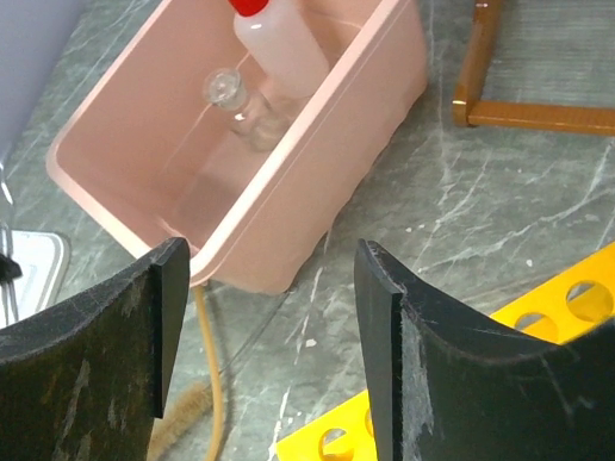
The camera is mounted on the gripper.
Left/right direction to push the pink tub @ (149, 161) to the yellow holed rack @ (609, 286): right.
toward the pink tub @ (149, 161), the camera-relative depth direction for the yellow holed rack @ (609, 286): farther
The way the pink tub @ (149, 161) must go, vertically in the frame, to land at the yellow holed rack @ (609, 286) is down.
